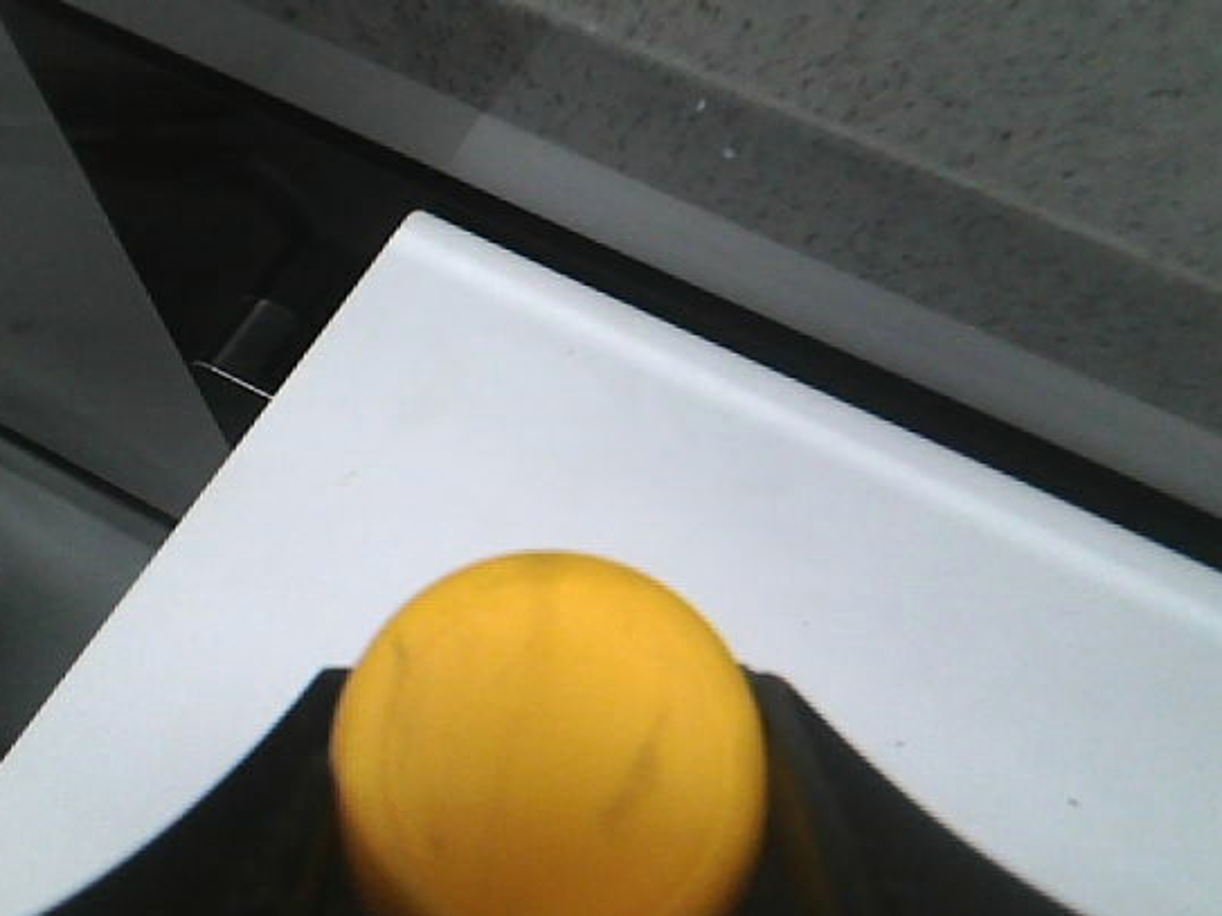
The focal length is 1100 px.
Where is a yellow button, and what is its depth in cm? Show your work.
Pixel: (550, 766)
Opposite edges: (338, 783), (764, 783)
Size in the image = 764 - 338 = 426 px
Actual size: about 3.8 cm
Depth = focal length * actual size / size in the image = 1100 * 3.8 / 426 = 9.8 cm
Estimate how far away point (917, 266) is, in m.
0.257
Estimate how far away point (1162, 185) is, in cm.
23.2
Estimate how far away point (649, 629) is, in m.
0.105
